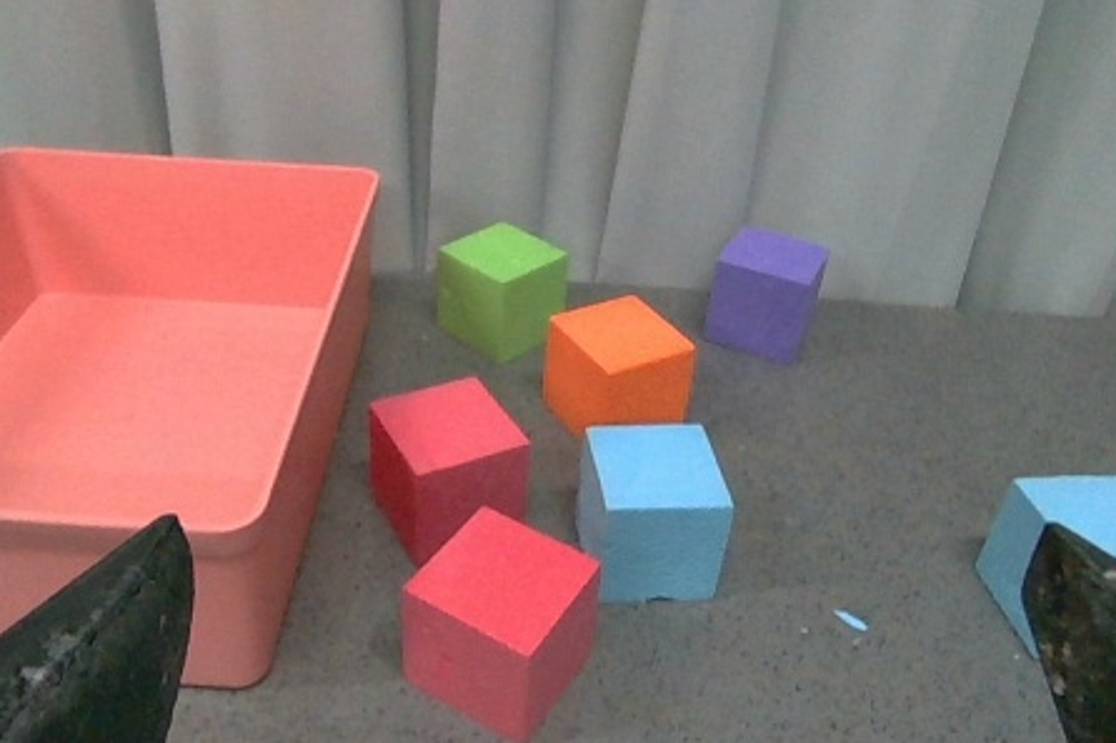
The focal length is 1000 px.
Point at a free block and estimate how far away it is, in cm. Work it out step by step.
Pixel: (501, 606)
Edge pixels: (450, 703), (545, 536)
Span in pixels = √((545 − 450)² + (703 − 536)²) = 192 px
Physical span ≈ 7.9 cm
Distance = focal length × physical span / span in pixels = 1000 × 7.9 / 192 = 41.1 cm
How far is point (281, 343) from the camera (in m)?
0.65
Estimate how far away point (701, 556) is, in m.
0.46
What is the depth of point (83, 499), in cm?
51.3
